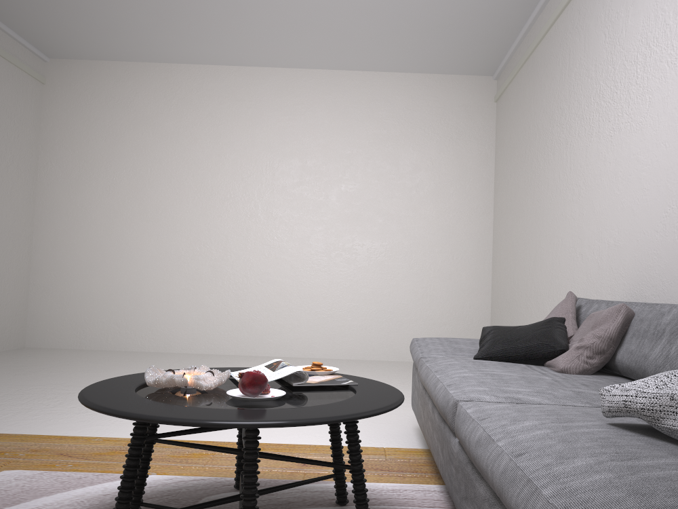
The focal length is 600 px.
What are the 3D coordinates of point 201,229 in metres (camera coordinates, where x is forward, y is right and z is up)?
(6.70, -1.52, 0.27)

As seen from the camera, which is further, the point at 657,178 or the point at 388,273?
the point at 388,273

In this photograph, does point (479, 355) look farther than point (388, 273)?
No

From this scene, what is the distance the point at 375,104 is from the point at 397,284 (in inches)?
79.7

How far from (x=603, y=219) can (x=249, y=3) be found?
3521 mm

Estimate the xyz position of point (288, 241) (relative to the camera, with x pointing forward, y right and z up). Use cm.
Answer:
(666, -56, 14)

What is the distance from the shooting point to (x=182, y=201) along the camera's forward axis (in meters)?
6.73

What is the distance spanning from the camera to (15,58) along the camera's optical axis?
627cm

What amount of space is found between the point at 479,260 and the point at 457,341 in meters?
3.53

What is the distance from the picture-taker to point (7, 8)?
564 centimetres

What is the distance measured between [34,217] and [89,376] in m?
2.74

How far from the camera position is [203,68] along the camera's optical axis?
6.81 meters

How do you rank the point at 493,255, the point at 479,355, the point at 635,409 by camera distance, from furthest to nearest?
1. the point at 493,255
2. the point at 479,355
3. the point at 635,409

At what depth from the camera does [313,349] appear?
6.59 meters

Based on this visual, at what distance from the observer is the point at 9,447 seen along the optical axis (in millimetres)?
2704

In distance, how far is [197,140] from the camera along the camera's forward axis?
22.2ft

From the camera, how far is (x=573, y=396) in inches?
75.7

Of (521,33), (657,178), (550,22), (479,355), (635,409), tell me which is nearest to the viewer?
(635,409)

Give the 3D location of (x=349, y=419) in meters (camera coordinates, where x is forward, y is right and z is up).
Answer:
(1.47, 0.03, -0.41)

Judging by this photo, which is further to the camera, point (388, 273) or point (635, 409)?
point (388, 273)

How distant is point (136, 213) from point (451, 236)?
3.49 meters

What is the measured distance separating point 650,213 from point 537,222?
1951mm

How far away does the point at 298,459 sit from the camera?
1.76 meters
